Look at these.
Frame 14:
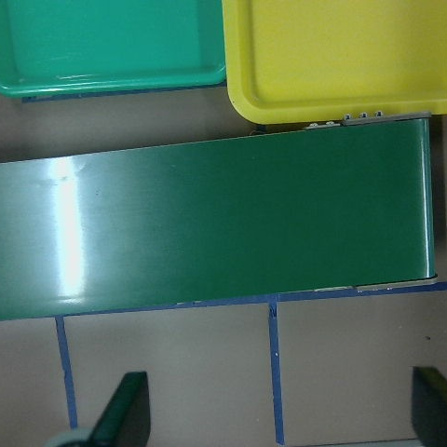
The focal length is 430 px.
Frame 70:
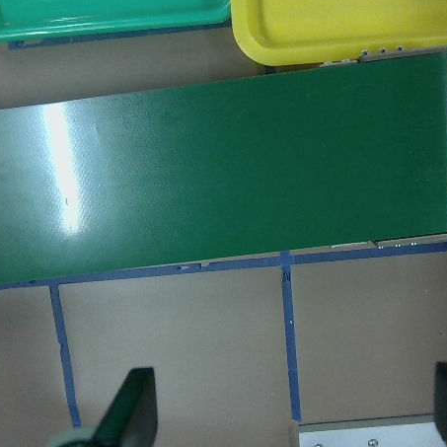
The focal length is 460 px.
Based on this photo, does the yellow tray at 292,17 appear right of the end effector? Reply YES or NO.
YES
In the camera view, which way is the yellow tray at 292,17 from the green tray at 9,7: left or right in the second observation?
right
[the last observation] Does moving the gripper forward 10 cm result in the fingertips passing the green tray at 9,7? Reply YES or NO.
NO
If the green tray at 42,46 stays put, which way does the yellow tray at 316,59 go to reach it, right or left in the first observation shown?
left
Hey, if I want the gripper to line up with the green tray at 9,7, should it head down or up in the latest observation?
up
